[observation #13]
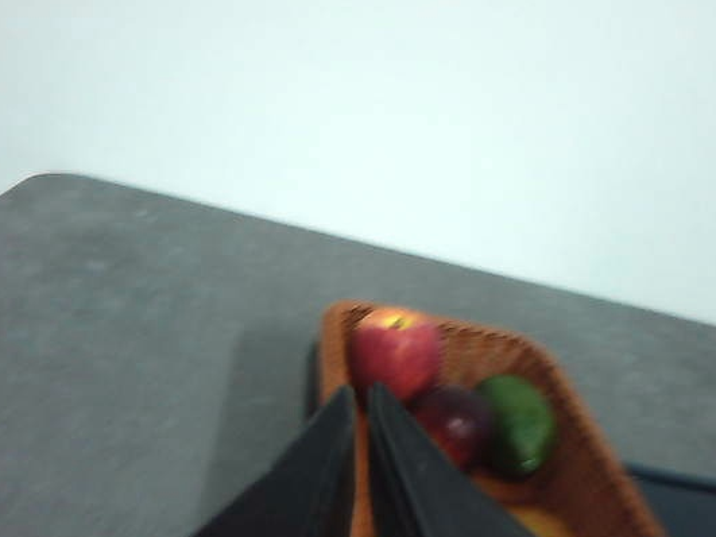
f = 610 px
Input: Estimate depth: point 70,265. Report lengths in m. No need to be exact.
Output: Roughly 0.55 m.
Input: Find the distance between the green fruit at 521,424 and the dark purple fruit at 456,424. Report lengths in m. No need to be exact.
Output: Roughly 0.06 m.
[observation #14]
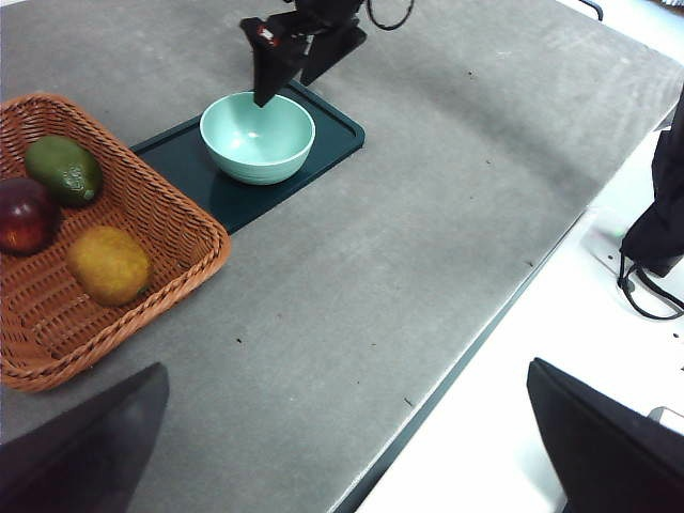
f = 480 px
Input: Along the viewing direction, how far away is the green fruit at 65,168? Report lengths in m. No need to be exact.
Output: Roughly 0.45 m.
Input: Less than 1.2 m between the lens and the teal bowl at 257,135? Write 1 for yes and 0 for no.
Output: 1
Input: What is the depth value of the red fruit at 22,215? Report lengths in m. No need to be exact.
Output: Roughly 0.41 m.
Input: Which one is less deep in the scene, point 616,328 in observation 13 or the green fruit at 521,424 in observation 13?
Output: The green fruit at 521,424 in observation 13.
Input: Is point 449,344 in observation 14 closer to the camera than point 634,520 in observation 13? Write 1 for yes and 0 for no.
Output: 0
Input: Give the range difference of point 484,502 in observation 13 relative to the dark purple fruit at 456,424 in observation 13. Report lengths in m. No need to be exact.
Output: Roughly -0.30 m.
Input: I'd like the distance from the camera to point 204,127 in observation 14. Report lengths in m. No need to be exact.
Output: Roughly 0.51 m.
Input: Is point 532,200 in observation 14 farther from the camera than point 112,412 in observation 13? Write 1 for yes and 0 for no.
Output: 1
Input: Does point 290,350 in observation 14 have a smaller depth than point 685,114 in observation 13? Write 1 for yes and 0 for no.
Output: 1
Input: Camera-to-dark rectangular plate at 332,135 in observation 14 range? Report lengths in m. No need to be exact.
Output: Roughly 0.61 m.
